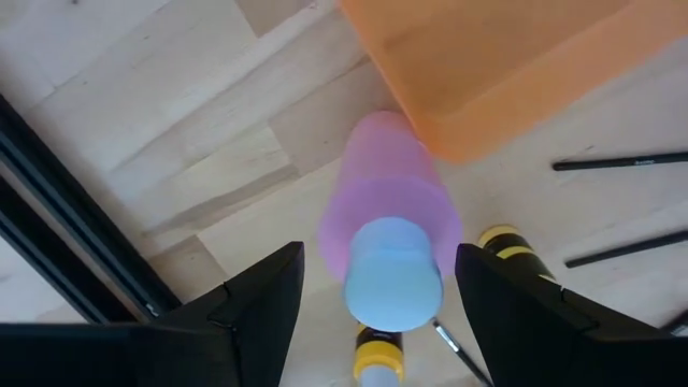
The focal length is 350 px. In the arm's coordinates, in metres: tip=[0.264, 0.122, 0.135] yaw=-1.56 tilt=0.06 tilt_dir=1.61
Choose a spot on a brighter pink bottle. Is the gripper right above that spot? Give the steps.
Brighter pink bottle: at (390, 226)
Spot straight below the gripper: (379, 257)
Error right in the picture ≈ 0.003 m
Error up in the picture ≈ 0.012 m
Picture right, in the arm's axes = (cos(yaw), sin(yaw)) = (cos(-1.56), sin(-1.56)) = (0.011, -1.000)
Picture up, in the arm's axes = (-sin(yaw), cos(yaw)) = (1.000, 0.011)
Move = error right · picture right + error up · picture up = 0.003 · (0.011, -1.000) + 0.012 · (1.000, 0.011) = (0.012, -0.003) m
Target = tip + move = (0.264, 0.122) + (0.012, -0.003) = (0.276, 0.119) m
Length of the move = √(0.012² + (-0.003)²) = 0.012 m
Lined up (within 0.02 m)? 0.012 < 0.02, so yes
